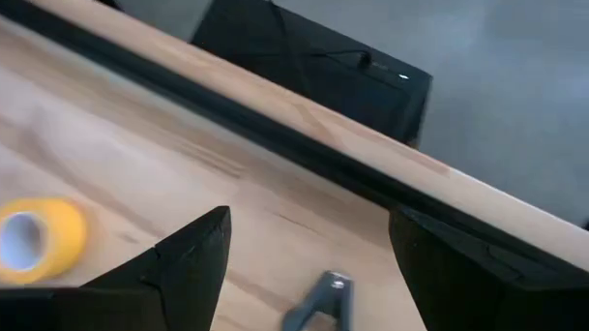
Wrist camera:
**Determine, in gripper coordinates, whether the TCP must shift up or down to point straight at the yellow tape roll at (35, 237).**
Down.

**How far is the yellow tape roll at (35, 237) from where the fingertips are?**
229 millimetres.

